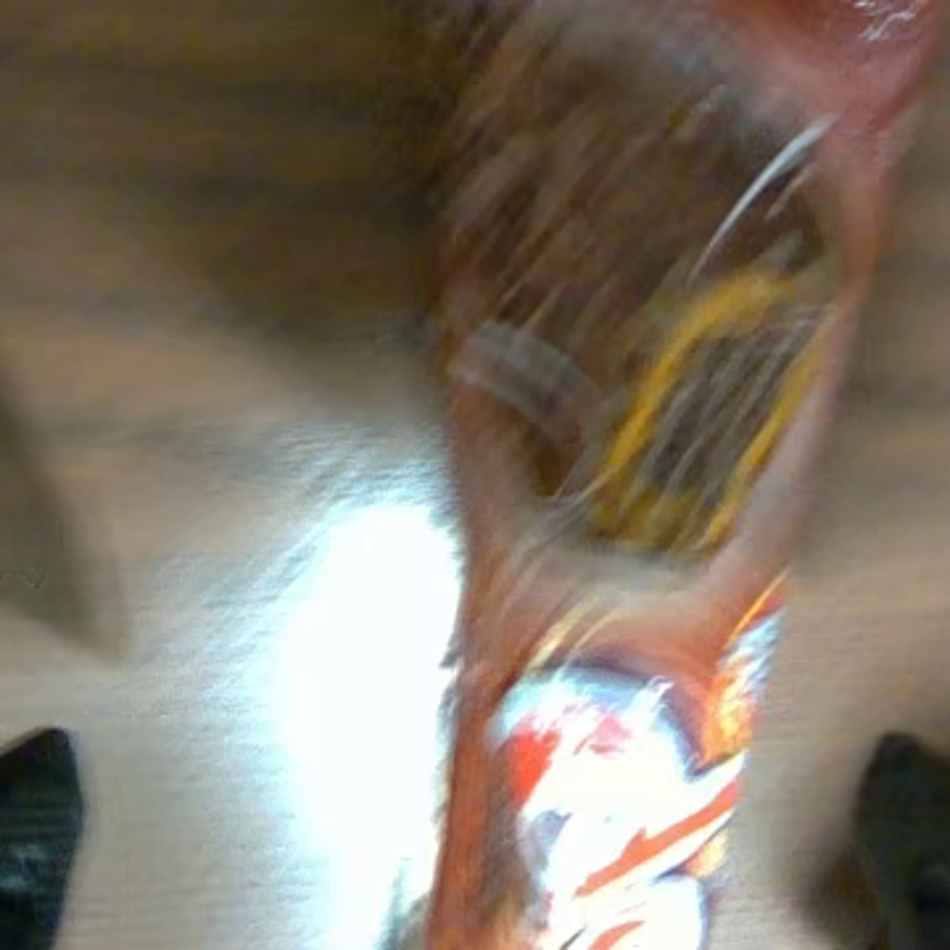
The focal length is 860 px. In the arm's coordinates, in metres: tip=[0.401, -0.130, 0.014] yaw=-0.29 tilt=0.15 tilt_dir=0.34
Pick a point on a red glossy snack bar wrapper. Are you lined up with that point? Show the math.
Red glossy snack bar wrapper: pixel (671, 135)
Spot straight below the gripper: (454, 779)
Offset right in the image ≈ 0.018 m
Offset up in the image ≈ 0.067 m
Image right, in the arm's axes = (cos(yaw), sin(yaw)) = (cos(-0.29), sin(-0.29)) = (0.958, -0.286)
Image up, in the arm's axes = (-sin(yaw), cos(yaw)) = (0.286, 0.958)
Move = offset right × image right + offset up × image up = 0.018 × (0.958, -0.286) + 0.067 × (0.286, 0.958) = (0.036, 0.059) m
New position = tip + move = (0.401, -0.130) + (0.036, 0.059) = (0.437, -0.071) m
Distance to move = √(0.036² + 0.059²) = 0.069 m
Lined up (within 0.02 m)? 0.069 ≥ 0.02, so no
